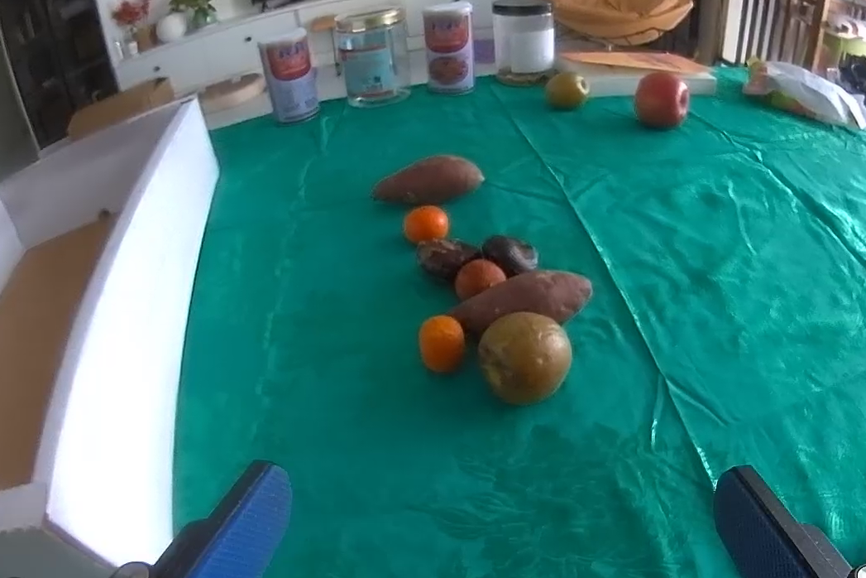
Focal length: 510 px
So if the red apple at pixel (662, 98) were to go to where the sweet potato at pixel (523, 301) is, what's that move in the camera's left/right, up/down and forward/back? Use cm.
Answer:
Left: 16.4 cm, down: 23.2 cm and back: 21.2 cm
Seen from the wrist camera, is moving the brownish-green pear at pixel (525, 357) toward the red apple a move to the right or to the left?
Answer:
Right
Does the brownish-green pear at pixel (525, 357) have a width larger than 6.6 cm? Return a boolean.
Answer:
False
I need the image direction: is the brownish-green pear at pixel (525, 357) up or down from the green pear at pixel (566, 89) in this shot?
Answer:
Down
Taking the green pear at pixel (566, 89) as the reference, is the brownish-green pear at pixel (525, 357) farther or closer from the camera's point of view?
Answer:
Closer
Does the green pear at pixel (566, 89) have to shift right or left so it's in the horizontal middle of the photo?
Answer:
Left
